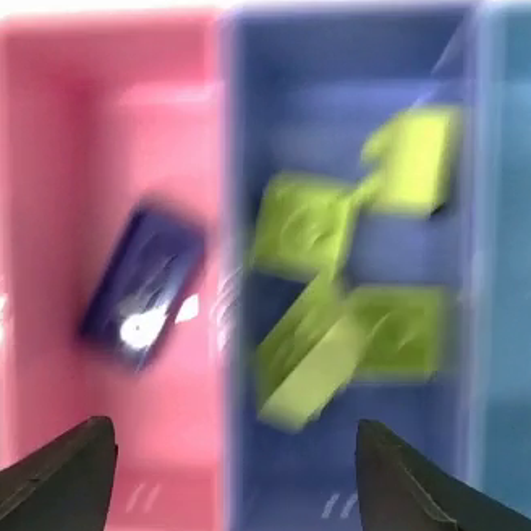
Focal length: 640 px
**Question:** Considering only the image's vertical axis, to reach the small yellow-green plastic brick located at (310, 356), which way does the narrower pink bin located at (93, 114) need to move?
(1) down
(2) up
**Answer:** 1

**Question:** width of the small yellow-green plastic brick located at (310, 356) less than 3 inches?
(1) No
(2) Yes
**Answer:** 2

**Question:** Could you check if the narrower pink bin located at (93, 114) is to the left or right of the small yellow-green plastic brick located at (310, 356) in this image?
(1) right
(2) left
**Answer:** 2

